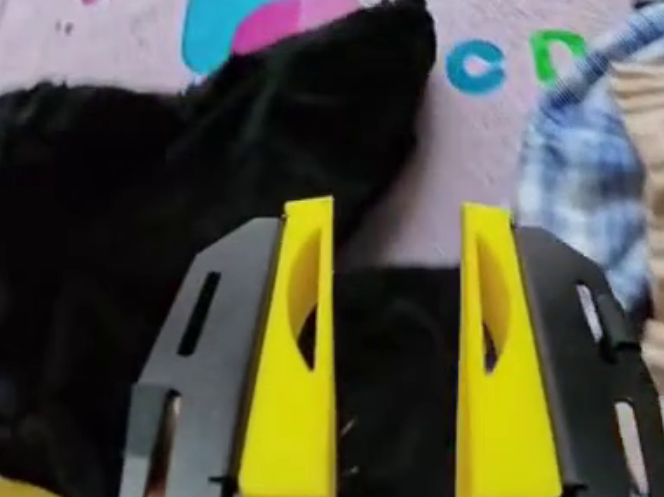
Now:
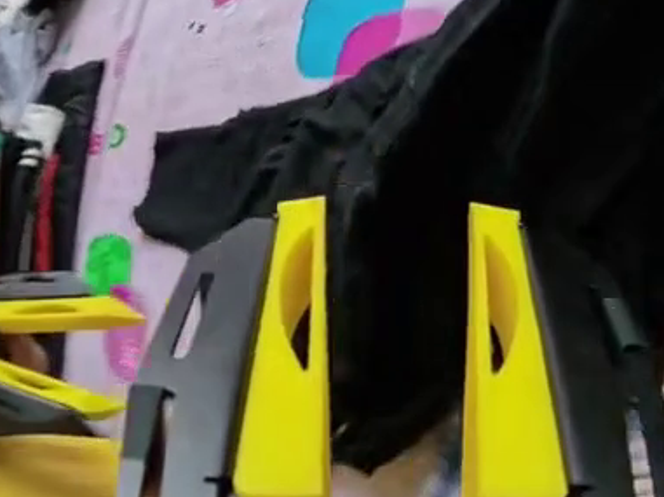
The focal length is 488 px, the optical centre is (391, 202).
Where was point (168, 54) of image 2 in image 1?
[32, 61]
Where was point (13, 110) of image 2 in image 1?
out of view
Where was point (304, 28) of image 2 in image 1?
[188, 20]
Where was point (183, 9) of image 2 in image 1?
[48, 10]
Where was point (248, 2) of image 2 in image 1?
out of view
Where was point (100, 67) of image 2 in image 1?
out of view
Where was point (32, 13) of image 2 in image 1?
out of view
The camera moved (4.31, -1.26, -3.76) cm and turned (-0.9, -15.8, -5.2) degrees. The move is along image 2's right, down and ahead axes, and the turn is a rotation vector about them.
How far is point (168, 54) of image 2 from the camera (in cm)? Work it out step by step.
In image 1: (32, 61)
Lens distortion: too large to triangulate
Depth by eye ≈ 78.3 cm
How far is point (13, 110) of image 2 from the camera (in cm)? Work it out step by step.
In image 1: out of view, so can't triangulate
Depth by eye ≈ 126.1 cm
